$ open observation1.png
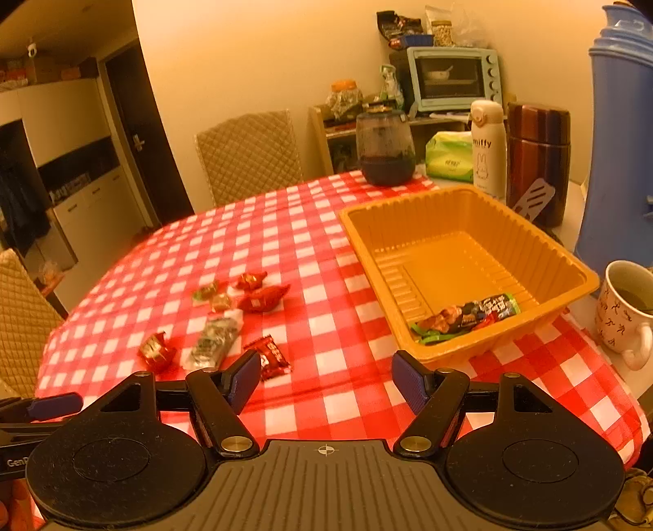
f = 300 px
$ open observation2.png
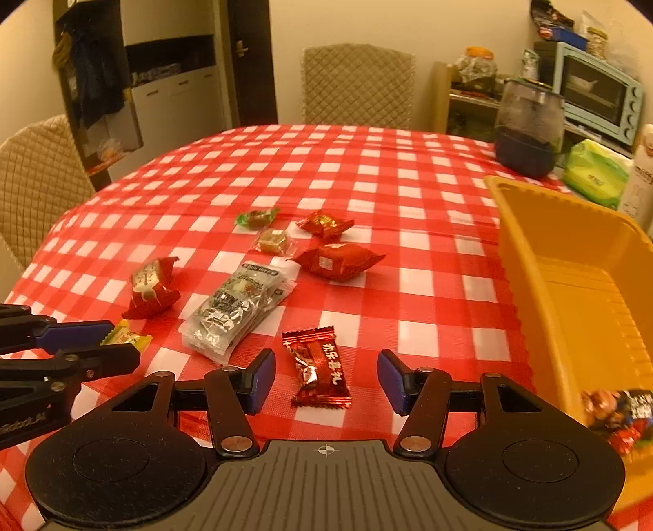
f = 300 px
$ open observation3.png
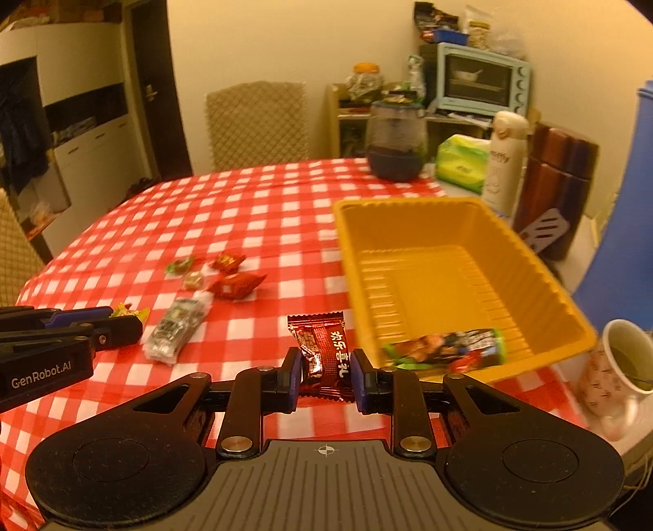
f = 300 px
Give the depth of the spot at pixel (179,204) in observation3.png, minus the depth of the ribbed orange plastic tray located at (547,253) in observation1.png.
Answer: 30.0 cm
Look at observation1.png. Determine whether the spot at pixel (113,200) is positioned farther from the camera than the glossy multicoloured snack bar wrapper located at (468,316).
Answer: Yes
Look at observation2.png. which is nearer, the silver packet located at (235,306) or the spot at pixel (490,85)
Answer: The silver packet located at (235,306)
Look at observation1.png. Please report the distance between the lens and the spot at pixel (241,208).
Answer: 70.8 cm
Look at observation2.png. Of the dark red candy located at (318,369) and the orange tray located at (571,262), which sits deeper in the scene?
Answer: The orange tray
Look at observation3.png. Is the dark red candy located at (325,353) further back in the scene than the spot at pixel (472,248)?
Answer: No
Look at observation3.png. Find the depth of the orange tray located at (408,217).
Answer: 38.3 cm
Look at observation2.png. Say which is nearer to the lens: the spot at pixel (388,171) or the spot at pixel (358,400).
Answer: The spot at pixel (358,400)
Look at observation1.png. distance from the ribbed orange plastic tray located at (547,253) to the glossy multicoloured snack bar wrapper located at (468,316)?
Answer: 12.2 cm
